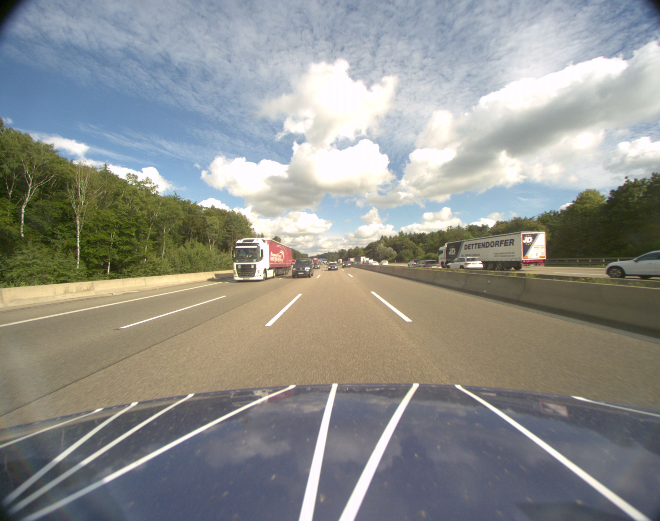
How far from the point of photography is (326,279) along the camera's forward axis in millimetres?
21972

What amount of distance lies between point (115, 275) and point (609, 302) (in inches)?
2018

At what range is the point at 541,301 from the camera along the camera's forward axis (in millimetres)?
6993

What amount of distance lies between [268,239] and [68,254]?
1124 inches

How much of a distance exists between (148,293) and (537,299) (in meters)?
19.3

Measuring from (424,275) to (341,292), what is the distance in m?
7.29

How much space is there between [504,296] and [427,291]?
3558mm

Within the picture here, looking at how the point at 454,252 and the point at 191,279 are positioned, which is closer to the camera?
the point at 191,279

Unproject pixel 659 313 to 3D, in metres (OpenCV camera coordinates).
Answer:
(6.29, 1.01, 4.41)

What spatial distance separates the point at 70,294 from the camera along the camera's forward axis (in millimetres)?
12009

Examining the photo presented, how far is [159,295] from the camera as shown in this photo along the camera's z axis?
14.0m

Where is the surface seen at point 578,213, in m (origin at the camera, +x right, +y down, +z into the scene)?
(36.63, -6.85, 34.54)

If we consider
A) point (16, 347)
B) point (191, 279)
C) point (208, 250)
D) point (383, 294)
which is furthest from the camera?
point (208, 250)

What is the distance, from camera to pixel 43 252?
84.0 ft

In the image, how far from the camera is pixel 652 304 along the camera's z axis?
452cm

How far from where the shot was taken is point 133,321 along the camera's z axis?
7.62m

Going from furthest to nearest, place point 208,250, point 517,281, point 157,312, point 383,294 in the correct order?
point 208,250 > point 383,294 > point 157,312 > point 517,281

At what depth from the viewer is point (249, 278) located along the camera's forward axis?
68.4ft

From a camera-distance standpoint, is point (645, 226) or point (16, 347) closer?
point (16, 347)

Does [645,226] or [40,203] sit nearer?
[645,226]

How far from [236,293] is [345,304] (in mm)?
7457

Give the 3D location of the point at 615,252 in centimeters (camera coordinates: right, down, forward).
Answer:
(3498, -92, 2856)

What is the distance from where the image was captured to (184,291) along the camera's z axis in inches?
627
